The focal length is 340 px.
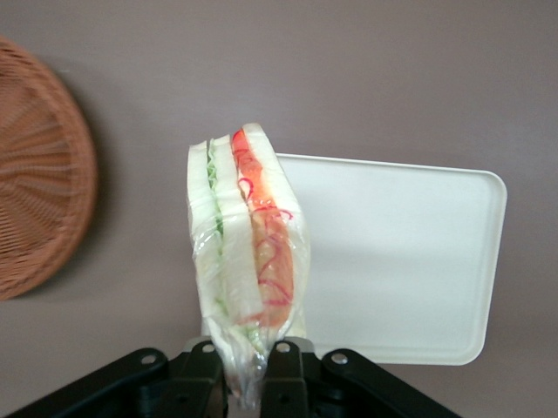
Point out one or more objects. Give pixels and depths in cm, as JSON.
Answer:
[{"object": "sandwich", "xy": [248, 236], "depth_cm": 13.7}]

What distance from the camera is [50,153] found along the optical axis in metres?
0.390

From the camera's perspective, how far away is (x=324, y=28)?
0.407 m

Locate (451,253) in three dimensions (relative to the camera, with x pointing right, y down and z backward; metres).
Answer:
(0.226, 0.054, -0.448)

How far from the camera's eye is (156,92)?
15.83 inches

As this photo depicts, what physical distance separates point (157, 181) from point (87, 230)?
105mm

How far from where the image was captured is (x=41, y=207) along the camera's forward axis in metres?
0.396

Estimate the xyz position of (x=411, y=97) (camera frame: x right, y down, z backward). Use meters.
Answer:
(0.163, -0.145, -0.422)

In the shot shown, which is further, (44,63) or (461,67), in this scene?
(461,67)

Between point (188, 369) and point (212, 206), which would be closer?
point (188, 369)

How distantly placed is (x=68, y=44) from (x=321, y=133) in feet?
1.027

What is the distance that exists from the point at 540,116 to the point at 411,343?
34.3 cm

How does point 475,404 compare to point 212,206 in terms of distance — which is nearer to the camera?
point 212,206

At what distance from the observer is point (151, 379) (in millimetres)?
103

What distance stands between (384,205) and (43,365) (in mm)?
483

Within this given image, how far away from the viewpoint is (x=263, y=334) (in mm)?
122

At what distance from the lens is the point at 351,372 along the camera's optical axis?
0.102 m

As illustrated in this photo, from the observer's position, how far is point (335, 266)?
440 mm
